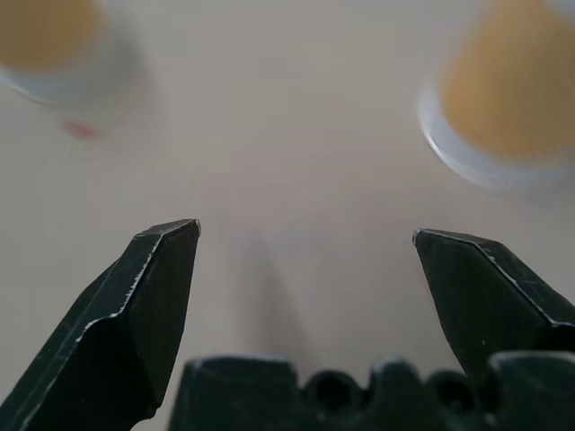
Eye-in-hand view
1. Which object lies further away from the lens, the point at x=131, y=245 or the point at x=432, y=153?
the point at x=432, y=153
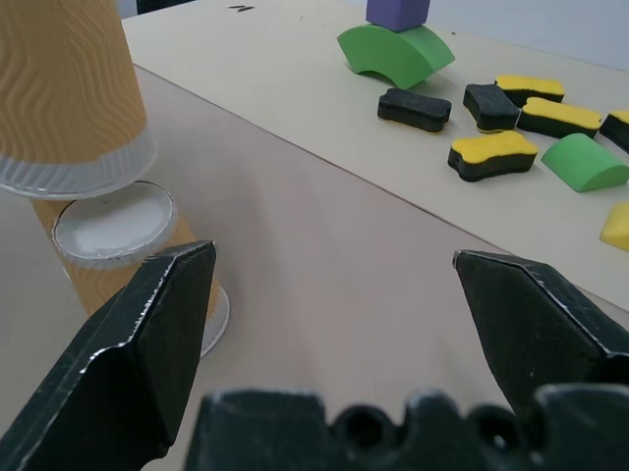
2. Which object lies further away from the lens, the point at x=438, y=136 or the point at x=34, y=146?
the point at x=438, y=136
